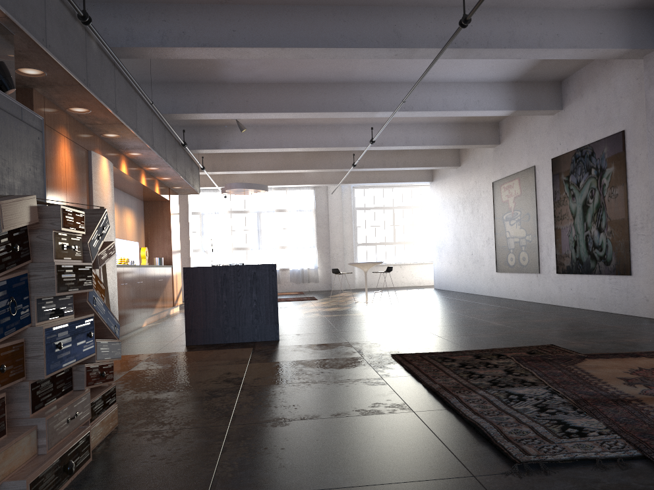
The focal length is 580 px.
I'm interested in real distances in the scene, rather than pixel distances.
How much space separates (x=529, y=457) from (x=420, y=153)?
45.5 ft

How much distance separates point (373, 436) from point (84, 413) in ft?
4.84

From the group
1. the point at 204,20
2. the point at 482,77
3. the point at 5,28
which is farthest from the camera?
the point at 482,77

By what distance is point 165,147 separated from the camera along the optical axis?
384 inches

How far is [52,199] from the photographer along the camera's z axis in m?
6.05

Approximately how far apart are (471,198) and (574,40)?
8051 millimetres

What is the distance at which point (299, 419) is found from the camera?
11.4ft

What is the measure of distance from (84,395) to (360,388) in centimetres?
198

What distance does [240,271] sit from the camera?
7.29 meters

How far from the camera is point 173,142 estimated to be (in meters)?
10.5

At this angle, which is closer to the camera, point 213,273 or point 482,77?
point 213,273

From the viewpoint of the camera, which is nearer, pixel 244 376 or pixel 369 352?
pixel 244 376

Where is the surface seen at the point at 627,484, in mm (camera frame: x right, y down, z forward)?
(1184, 945, 2241)

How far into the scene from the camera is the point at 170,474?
2636 mm

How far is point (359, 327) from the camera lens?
8317 millimetres

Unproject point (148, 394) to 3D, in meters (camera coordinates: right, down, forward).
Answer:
(-1.34, 1.12, 4.39)

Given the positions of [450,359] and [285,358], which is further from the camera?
[285,358]

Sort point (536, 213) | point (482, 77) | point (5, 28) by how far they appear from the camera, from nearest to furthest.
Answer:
point (5, 28)
point (482, 77)
point (536, 213)

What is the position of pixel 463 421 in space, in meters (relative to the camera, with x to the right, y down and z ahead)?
(0.77, 1.00, 3.24)

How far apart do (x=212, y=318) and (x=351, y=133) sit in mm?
6768

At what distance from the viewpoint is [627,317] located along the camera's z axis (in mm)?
8028

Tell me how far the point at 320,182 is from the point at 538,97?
924 centimetres

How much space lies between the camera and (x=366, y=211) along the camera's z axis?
71.0 ft
